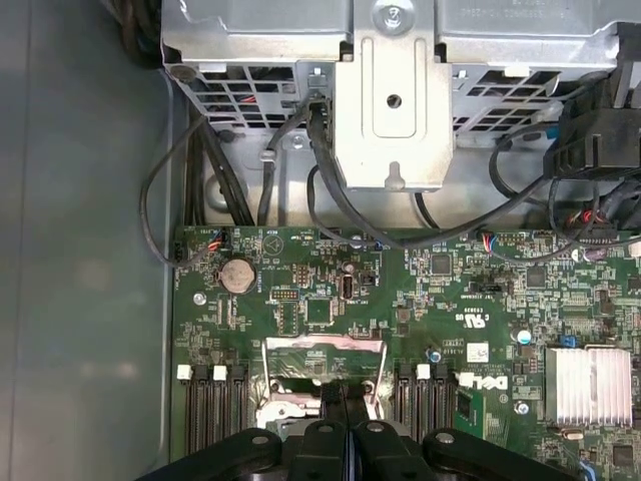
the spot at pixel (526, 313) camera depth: 24 cm
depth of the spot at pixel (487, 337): 24 cm
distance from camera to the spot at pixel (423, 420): 23 cm
